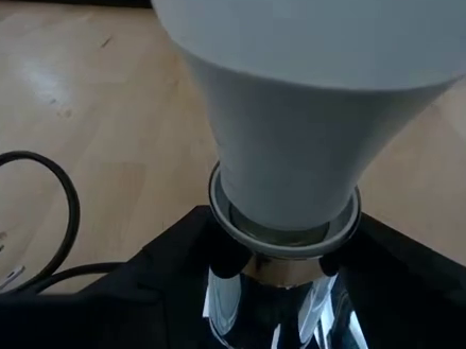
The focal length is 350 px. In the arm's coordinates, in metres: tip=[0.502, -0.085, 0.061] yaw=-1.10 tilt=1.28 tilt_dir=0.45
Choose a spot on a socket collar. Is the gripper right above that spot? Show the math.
Socket collar: at (290, 250)
Going straight down, the gripper lands at: (255, 309)
Gap right in the image ≈ -0.001 m
Gap up in the image ≈ -0.026 m, after correcting for the viewing angle (in raw pixels, the point is above the landing spot)
Image right, in the arm's axes = (cos(yaw), sin(yaw)) = (cos(-1.10), sin(-1.10)) = (0.454, -0.891)
Image up, in the arm's axes = (-sin(yaw), cos(yaw)) = (0.891, 0.454)
Move = gap right × image right + gap up × image up = -0.001 × (0.454, -0.891) + (-0.026) × (0.891, 0.454) = (-0.024, -0.011) m
Goal = tip + move = (0.502, -0.085) + (-0.024, -0.011) = (0.478, -0.096) m
Length of the move = √((-0.024)² + (-0.011)²) = 0.026 m
Lined up (within 0.02 m)? 0.026 ≥ 0.02, so no
